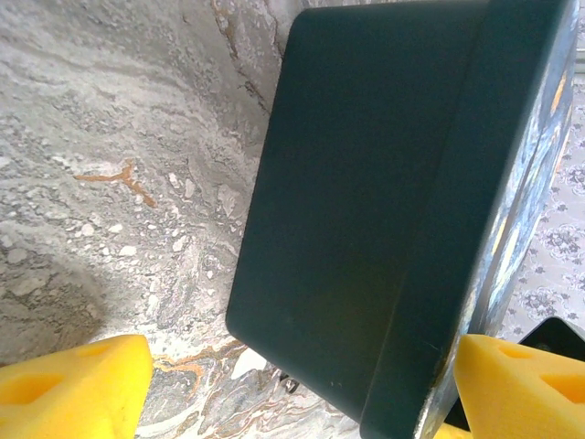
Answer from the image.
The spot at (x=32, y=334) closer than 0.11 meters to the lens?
Yes.
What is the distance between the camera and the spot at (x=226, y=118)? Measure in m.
Around 0.108 meters.
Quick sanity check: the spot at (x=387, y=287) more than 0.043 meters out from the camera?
Yes.
